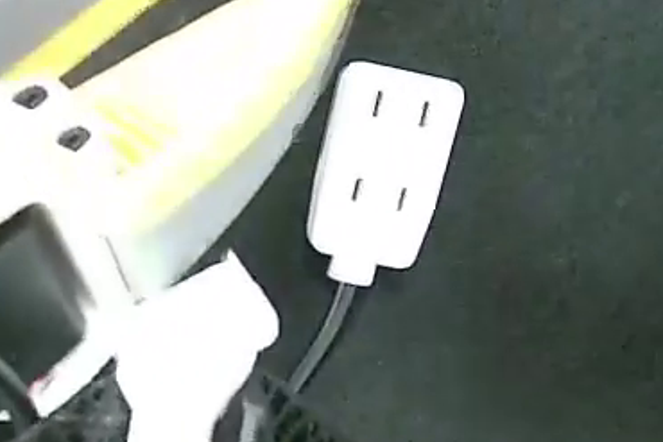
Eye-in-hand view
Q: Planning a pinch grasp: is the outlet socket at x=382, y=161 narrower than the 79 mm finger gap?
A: Yes.
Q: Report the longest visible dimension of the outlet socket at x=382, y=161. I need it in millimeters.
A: Somewhere around 57 mm.
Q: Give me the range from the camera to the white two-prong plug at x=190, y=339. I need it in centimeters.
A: Roughly 13.0 cm.
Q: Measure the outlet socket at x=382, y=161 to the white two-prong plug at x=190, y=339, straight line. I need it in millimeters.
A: 103 mm or so.
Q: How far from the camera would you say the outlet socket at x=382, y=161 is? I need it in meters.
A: Around 0.212 m.
